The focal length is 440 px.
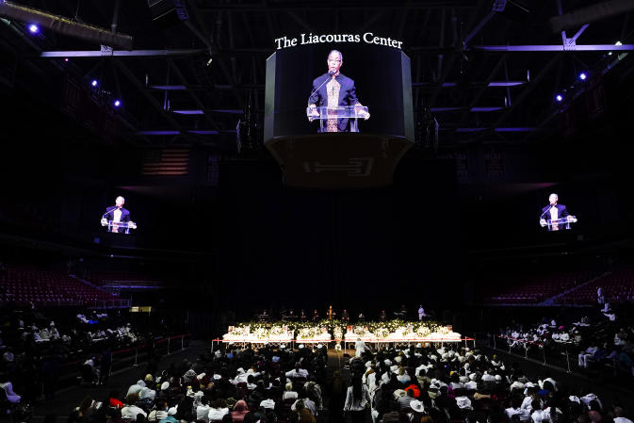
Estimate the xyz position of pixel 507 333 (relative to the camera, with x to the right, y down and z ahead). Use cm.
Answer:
(1054, 677, 2400)

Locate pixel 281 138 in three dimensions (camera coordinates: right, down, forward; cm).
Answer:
(-96, -200, 1199)

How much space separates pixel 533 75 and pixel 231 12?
14706 mm

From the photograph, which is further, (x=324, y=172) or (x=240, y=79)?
(x=240, y=79)

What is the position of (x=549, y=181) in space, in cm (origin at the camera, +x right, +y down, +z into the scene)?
(1428, -185, 2648)

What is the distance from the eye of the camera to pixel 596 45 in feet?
46.6

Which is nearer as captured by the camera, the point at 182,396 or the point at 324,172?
the point at 182,396

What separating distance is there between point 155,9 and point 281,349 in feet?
35.3

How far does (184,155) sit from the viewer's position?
90.0 feet

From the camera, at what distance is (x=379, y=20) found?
1817 cm

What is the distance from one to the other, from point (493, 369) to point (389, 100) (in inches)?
291

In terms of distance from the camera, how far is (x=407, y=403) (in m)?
7.85

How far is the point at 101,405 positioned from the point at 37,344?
805 cm

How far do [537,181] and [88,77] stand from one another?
25005 millimetres

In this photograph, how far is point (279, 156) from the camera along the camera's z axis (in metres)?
14.5

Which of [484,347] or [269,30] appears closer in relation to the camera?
[269,30]

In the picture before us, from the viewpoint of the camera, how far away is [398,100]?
1200 cm

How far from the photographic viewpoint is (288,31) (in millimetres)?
18702

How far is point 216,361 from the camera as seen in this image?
527 inches

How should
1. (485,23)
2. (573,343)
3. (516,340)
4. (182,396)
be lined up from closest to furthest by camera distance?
(182,396) → (485,23) → (573,343) → (516,340)

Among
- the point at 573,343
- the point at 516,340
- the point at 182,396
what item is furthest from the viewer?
the point at 516,340

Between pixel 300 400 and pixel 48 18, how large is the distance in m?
9.67

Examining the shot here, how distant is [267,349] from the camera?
15.1m
